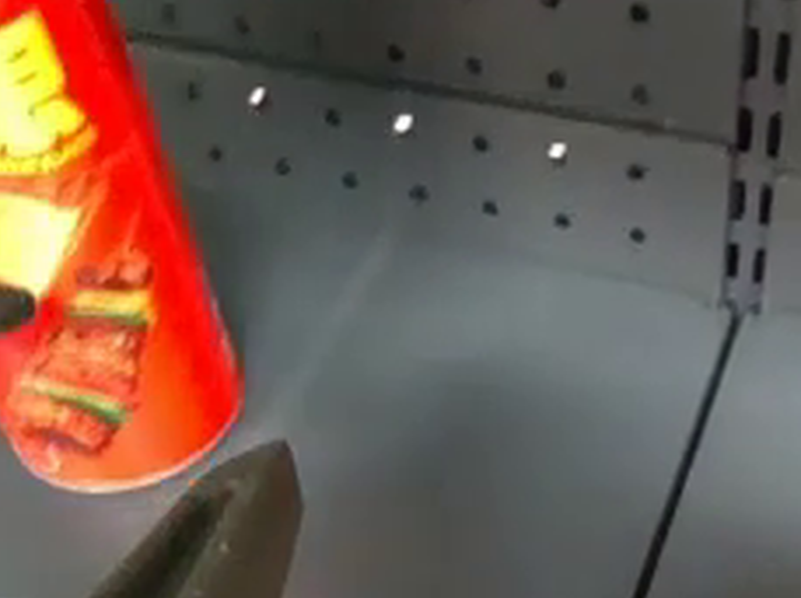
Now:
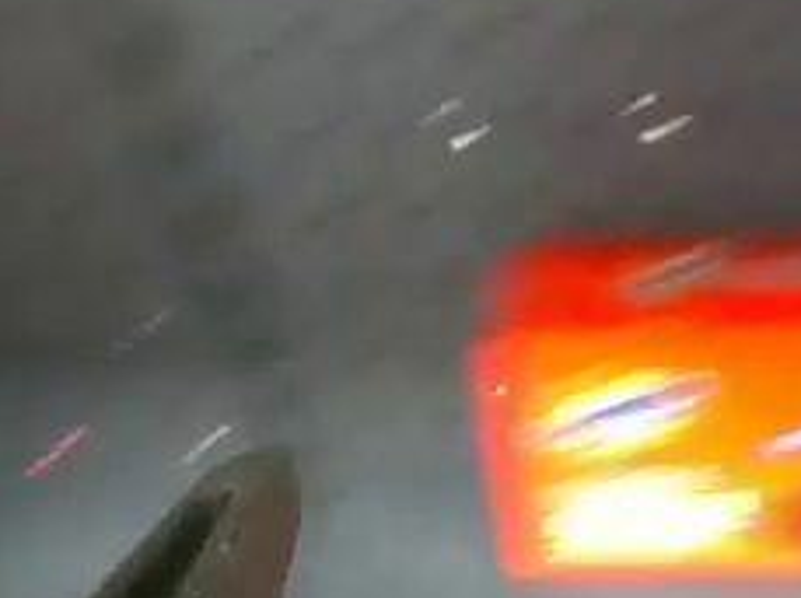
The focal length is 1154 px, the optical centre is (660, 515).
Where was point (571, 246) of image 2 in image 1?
out of view
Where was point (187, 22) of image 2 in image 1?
out of view
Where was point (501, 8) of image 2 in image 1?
out of view
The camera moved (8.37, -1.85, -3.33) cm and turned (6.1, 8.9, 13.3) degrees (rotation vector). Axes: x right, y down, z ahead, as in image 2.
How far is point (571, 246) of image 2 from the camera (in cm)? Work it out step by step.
Same point in image 1: out of view, so can't triangulate
Depth by eye ~ 33.9 cm
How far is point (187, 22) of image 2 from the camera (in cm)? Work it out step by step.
Same point in image 1: out of view, so can't triangulate
Depth by eye ~ 28.9 cm
